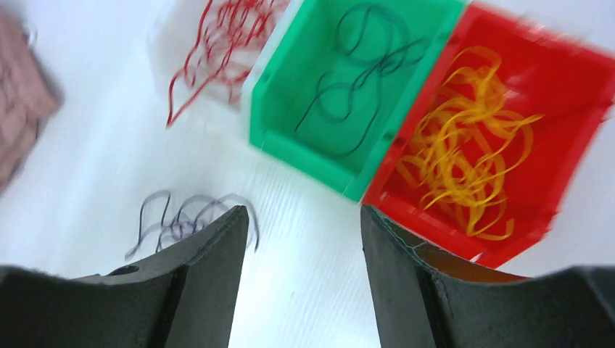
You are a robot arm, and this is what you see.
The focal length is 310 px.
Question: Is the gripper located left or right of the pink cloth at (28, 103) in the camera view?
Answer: Right.

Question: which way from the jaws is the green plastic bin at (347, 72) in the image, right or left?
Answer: Right.

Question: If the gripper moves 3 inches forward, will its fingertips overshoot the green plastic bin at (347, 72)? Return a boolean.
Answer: False

